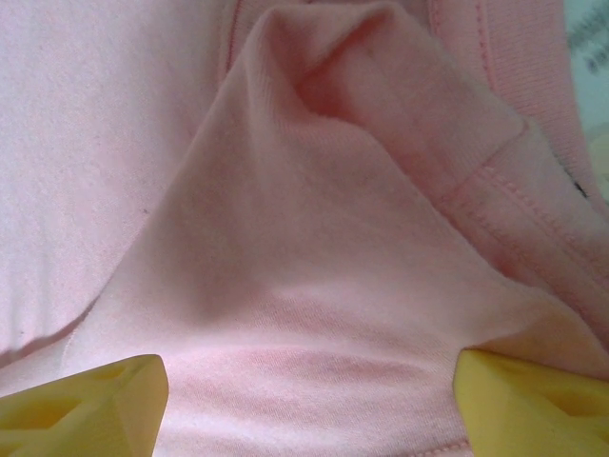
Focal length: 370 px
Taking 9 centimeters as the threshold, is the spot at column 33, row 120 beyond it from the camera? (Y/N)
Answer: Y
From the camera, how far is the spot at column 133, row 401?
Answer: 7.7 centimeters
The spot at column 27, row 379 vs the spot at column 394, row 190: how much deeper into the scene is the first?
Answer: 8.4 centimeters
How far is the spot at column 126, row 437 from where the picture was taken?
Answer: 7.4 centimeters
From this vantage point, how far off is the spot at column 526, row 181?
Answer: 7.6 centimeters
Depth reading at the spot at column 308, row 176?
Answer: 8.3 centimeters
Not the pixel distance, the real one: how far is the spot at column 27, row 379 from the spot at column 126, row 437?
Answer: 13.0 centimeters
